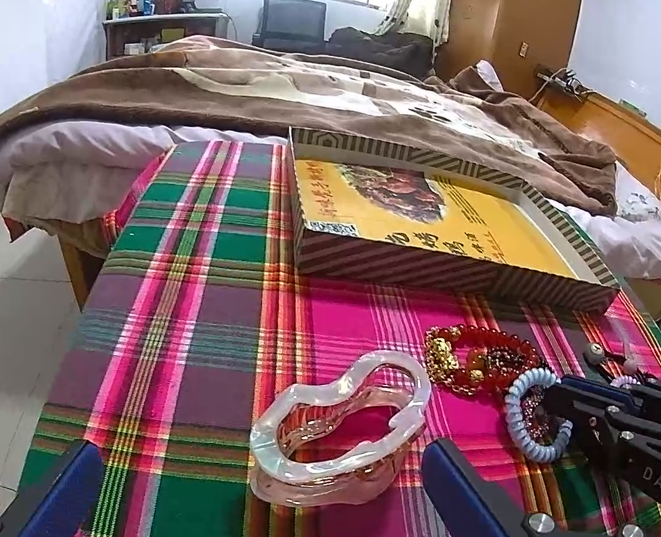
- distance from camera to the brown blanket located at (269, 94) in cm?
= 83.0
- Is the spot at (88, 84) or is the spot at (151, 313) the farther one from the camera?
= spot at (88, 84)
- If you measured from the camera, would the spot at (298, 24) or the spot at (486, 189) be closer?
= spot at (486, 189)
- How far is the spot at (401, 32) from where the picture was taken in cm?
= 231.8
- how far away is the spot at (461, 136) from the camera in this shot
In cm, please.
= 95.7
